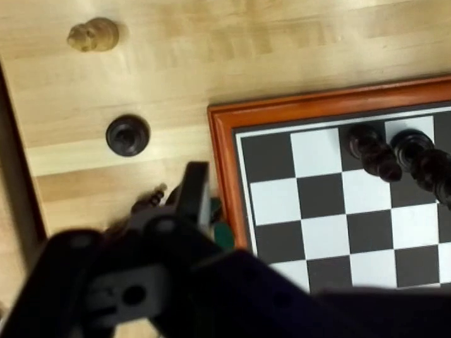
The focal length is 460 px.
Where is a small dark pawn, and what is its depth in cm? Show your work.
Pixel: (368, 148)
Opposite edges: (362, 166), (386, 144)
Apparent span = √((386 − 362)² + (166 − 144)²) = 33 px
Actual span ≈ 2.4 cm
Distance = focal length × actual span / apparent span = 460 × 2.4 / 33 = 33.5 cm
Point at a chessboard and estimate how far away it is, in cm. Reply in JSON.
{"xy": [348, 230], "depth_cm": 41.4}
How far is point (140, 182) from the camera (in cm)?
42.1
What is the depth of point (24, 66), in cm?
39.6
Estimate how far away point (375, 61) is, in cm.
39.5
